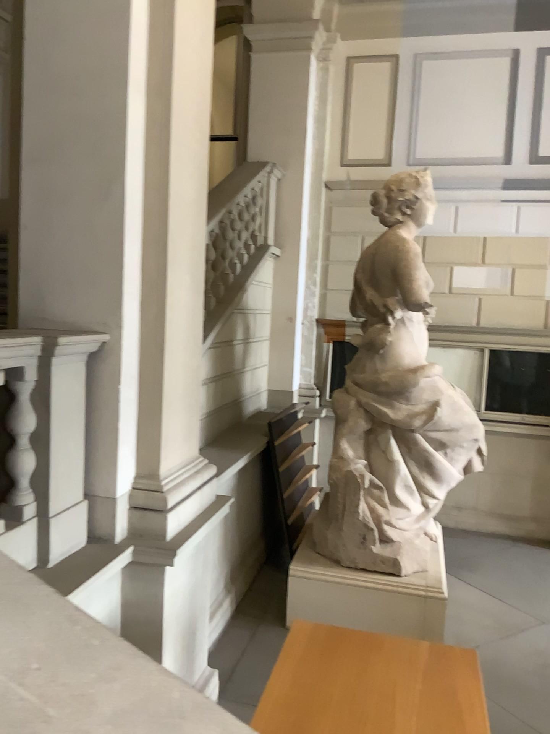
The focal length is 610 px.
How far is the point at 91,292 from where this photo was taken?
9.64ft

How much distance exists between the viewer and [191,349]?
321 centimetres

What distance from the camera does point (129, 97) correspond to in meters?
2.87

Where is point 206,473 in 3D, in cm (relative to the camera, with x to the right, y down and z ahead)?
(-43, 73, 390)

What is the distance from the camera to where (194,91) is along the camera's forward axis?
3158mm

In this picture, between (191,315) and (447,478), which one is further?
(447,478)

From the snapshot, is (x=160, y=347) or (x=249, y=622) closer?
(x=160, y=347)

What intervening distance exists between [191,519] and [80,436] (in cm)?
87

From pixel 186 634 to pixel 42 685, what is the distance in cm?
330

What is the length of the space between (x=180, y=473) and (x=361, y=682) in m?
1.49

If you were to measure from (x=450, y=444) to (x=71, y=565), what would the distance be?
310 cm

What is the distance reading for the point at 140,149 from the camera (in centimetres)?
294

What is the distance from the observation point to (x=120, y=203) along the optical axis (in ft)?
9.42

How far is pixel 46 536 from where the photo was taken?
2.69 m

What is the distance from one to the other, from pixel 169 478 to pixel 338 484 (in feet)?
6.80

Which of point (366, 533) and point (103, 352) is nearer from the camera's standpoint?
point (103, 352)

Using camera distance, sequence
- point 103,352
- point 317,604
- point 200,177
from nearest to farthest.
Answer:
point 103,352 < point 200,177 < point 317,604

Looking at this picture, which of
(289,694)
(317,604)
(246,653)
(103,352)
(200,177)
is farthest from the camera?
(317,604)

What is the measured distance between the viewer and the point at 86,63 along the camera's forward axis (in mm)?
2861

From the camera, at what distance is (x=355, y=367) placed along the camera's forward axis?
16.2 feet

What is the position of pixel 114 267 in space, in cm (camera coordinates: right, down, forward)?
(-76, -44, 291)

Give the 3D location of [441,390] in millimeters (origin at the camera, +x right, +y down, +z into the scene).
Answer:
(1325, 245, 4836)

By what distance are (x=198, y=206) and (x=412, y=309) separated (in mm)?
2259
